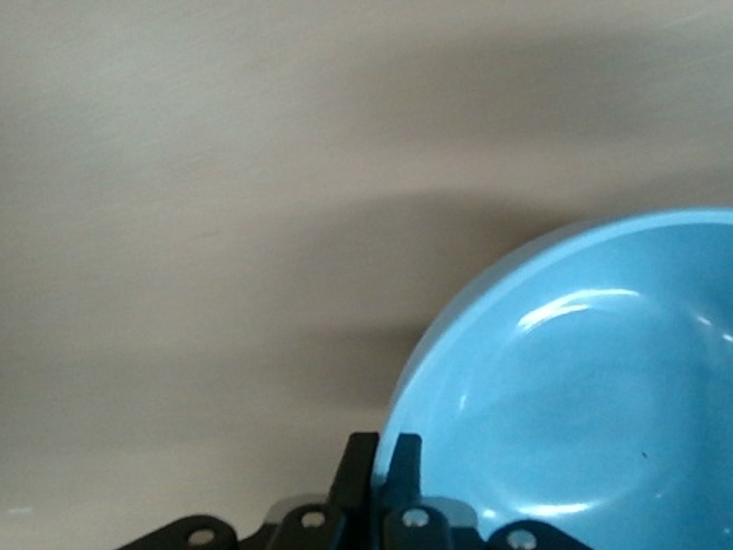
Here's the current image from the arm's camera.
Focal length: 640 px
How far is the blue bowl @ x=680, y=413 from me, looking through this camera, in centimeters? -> Approximately 18.6 cm.
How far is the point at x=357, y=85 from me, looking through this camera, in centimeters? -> Approximately 18.1 cm.
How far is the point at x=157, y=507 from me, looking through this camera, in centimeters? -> Approximately 22.3 cm.
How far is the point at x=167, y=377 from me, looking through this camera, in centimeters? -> Approximately 20.9 cm.
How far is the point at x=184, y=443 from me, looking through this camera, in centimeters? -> Approximately 21.6 cm.
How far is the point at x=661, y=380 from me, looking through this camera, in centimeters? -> Approximately 18.4 cm.
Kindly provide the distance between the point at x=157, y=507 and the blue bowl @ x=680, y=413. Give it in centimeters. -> Approximately 17.2 cm.
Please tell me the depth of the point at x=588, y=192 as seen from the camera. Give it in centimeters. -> Approximately 18.5 cm.
